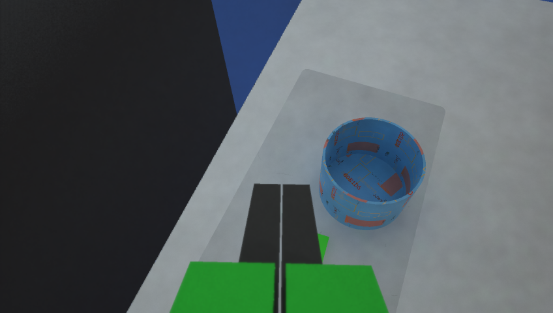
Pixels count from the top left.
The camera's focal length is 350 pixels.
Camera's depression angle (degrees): 59°
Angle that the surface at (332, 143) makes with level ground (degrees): 90°
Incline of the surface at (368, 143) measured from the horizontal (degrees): 89°
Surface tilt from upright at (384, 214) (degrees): 0°
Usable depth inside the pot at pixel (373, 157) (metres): 0.08 m
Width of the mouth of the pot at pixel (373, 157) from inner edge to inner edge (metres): 0.11 m
